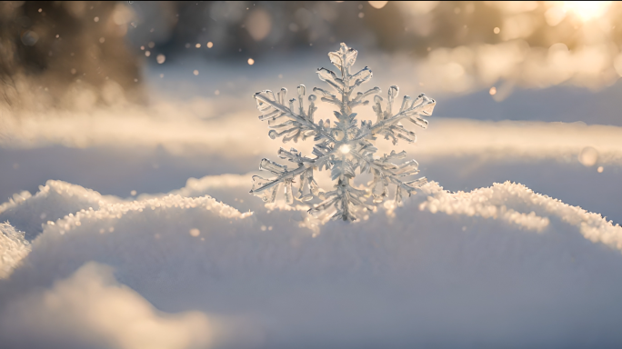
Q1. What is the depth value of the ice crystal snowflake at <340, 142>? Answer in meters. Number only.
A1. 0.116

Q2. How far away does the spot at <382, 169> sit from the point where this was shot? Answer in meters. Number only.
A2. 0.117

Q3. In this picture, how far from the camera is the spot at <382, 121>? Answer in meters. Number only.
A3. 0.116

Q4. The spot at <279, 119> — depth? Answer in meters. Number only.
A4. 0.115

Q5. How far is the spot at <466, 300> from where the picture was taken? Answer in meters. Number only.
A5. 0.092

Q6. Measure the straight-line distance from the spot at <382, 121> to the ice crystal snowflake at <340, 142>. Answer in meters. Number only.
A6. 0.012

Q7. Distance between the spot at <279, 119> and the spot at <382, 169> please
Answer in meters. Number only.
A7. 0.029

